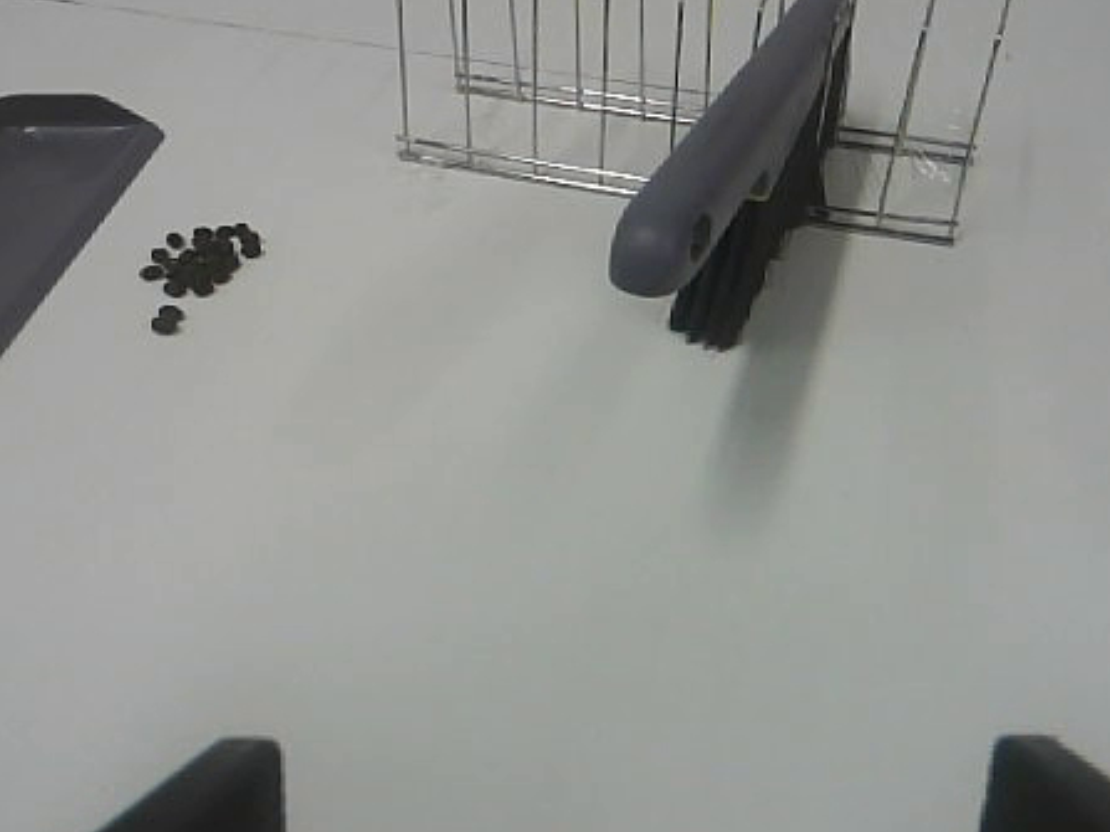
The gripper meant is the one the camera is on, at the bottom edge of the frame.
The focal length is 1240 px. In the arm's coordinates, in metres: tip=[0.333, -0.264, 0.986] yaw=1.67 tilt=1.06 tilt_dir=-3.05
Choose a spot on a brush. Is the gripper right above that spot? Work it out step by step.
Brush: pixel (731, 147)
Spot straight below the gripper: below the image
Offset right in the image ≈ 0.045 m
Offset up in the image ≈ 0.343 m
Image right, in the arm's axes = (cos(yaw), sin(yaw)) = (cos(1.67), sin(1.67)) = (-0.099, 0.995)
Image up, in the arm's axes = (-sin(yaw), cos(yaw)) = (-0.995, -0.099)
Move = offset right × image right + offset up × image up = 0.045 × (-0.099, 0.995) + 0.343 × (-0.995, -0.099) = (-0.346, 0.011) m
Target = tip + move = (0.333, -0.264) + (-0.346, 0.011) = (-0.013, -0.253) m
Length of the move = √((-0.346)² + 0.011²) = 0.346 m
Lined up (within 0.02 m)? 0.346 ≥ 0.02, so no
